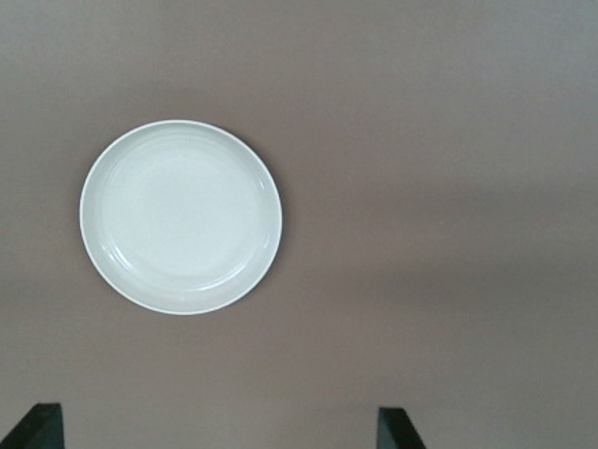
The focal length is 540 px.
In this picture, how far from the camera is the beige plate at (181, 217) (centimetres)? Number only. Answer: 53.9
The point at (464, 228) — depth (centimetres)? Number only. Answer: 56.9
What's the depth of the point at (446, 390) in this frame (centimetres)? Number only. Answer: 61.8
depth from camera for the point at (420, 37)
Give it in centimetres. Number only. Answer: 51.6
